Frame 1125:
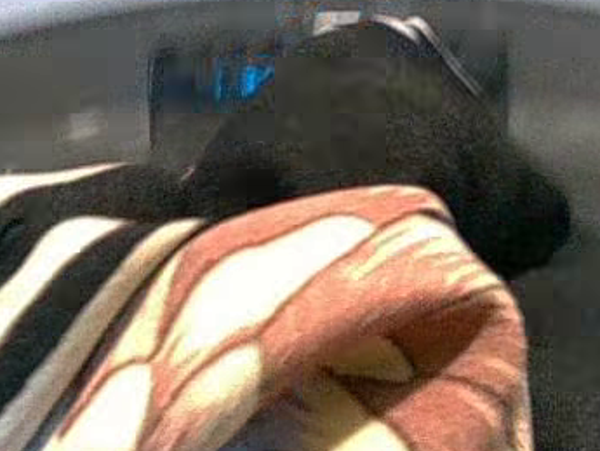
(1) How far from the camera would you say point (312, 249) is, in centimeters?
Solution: It's roughly 6.1 centimetres from the lens.
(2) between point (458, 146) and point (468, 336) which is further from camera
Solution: point (458, 146)
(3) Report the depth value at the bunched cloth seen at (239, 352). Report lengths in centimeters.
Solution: The depth is 5.3 centimetres.
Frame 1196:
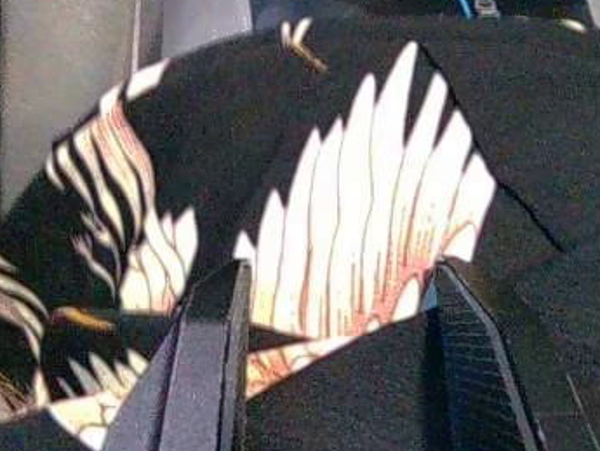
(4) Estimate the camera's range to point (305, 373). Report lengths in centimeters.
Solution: Approximately 11.4 centimetres.
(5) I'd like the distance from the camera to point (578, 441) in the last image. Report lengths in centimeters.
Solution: That's 7.5 centimetres.
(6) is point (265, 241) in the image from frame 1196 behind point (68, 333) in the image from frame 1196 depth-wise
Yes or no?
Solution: no
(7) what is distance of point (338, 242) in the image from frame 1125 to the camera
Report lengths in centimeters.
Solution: 6.2 centimetres or so.
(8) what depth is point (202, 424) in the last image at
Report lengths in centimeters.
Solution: Its depth is about 7.5 centimetres.
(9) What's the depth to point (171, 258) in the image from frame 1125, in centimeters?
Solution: Close to 6.2 centimetres.
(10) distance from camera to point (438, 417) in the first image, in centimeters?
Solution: Maybe 6.2 centimetres.
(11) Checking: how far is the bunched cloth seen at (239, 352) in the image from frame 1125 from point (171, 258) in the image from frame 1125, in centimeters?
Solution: 1.3 centimetres
